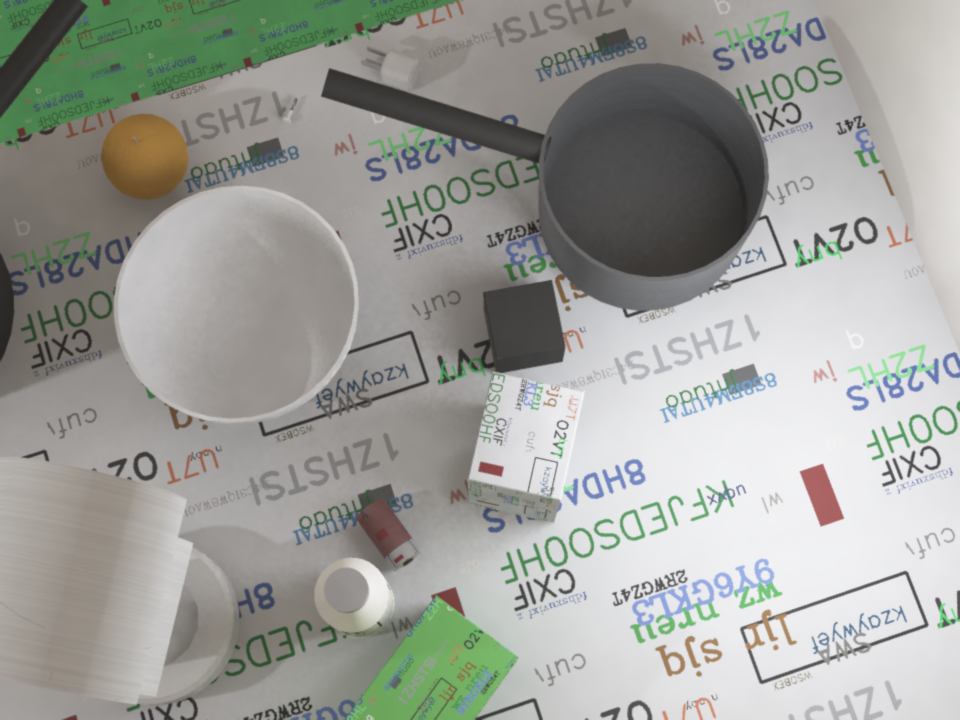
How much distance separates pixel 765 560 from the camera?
4.007ft

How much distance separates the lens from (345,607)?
3.583ft

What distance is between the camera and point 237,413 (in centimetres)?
121.3

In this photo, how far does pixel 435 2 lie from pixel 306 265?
0.947m

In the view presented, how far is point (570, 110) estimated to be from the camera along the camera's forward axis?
1223 millimetres

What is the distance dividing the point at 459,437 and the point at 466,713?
0.220 metres

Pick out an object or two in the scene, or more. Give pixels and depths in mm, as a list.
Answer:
- cube [524, 326]: 1209 mm
- battery [388, 534]: 1201 mm

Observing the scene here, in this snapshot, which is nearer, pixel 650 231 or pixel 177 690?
pixel 177 690

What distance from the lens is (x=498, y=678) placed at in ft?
3.724

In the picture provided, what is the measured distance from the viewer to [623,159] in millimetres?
1290

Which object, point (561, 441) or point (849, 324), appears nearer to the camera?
point (561, 441)

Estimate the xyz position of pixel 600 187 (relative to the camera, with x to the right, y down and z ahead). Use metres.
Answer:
(0.096, -0.137, 1.284)

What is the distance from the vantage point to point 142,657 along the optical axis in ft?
2.507

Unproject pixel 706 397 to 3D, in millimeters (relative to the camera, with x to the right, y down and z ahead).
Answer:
(175, 29, 1250)

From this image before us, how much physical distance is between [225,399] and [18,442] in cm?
16.6

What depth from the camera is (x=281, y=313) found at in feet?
4.143

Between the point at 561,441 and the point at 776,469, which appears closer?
the point at 561,441

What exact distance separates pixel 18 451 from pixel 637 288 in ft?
1.610
